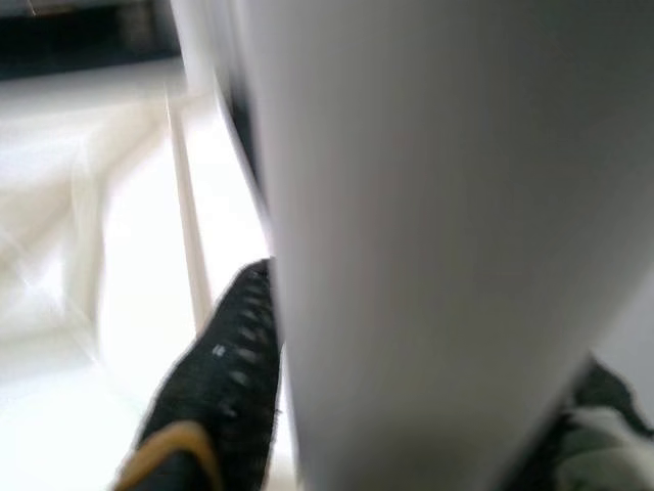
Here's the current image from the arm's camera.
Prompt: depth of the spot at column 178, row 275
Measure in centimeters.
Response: approximately 25.9cm

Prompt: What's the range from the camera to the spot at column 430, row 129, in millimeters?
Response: approximately 36mm

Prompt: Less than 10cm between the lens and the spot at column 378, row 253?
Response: yep

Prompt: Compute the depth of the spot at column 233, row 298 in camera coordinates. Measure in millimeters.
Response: approximately 77mm

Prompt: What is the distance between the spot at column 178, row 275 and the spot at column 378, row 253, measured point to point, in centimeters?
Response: approximately 21.7cm

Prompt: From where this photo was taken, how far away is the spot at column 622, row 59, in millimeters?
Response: approximately 31mm

